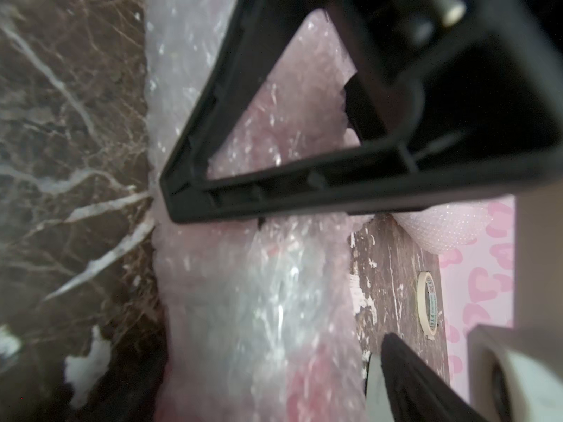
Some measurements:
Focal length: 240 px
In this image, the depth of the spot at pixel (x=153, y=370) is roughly 73 mm.
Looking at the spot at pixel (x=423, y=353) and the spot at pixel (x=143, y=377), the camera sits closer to the spot at pixel (x=143, y=377).
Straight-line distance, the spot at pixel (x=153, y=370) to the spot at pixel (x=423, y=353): 413 mm.
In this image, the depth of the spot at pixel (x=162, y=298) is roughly 91 mm.
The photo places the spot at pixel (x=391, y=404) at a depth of 86 mm.
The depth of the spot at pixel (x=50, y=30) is 80 mm.
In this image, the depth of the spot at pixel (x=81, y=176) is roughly 81 mm.
